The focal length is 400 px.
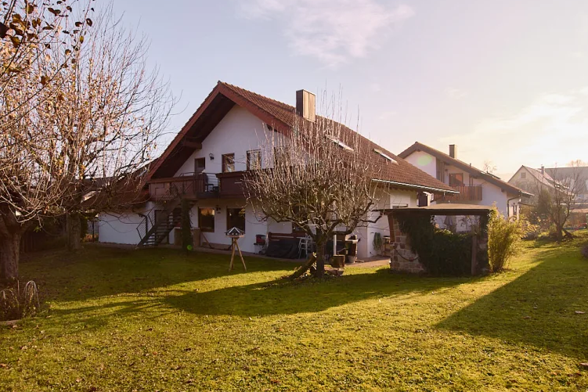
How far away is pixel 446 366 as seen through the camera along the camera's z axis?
466 cm

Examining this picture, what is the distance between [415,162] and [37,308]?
25.8 metres

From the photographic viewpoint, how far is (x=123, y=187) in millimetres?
10707

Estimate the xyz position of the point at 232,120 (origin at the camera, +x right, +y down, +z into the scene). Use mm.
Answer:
(-2968, -3678, 19623)

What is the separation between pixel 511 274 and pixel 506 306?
178 inches

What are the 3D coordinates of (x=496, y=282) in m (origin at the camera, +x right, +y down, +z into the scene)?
(5.07, 2.19, 10.08)

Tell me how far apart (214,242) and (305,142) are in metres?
10.6

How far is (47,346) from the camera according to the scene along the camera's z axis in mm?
5772

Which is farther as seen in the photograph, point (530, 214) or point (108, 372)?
point (530, 214)

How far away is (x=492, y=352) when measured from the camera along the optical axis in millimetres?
5064

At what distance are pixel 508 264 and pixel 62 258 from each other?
17.6 meters

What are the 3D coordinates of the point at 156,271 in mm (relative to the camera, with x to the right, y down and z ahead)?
(-4539, 2517, 13185)

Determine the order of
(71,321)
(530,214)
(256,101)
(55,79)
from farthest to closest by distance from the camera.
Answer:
(530,214) > (256,101) > (71,321) > (55,79)

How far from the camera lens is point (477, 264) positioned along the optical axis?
37.7 ft

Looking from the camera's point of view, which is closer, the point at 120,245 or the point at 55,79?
the point at 55,79

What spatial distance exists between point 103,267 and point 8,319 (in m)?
7.57

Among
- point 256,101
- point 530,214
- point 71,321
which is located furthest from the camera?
point 530,214

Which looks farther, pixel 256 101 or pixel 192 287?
pixel 256 101

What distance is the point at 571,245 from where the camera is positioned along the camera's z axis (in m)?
19.2

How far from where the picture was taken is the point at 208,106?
62.5 ft

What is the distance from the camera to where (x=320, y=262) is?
11489 mm

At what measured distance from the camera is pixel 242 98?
1729cm

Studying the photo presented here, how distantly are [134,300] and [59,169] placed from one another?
3348mm
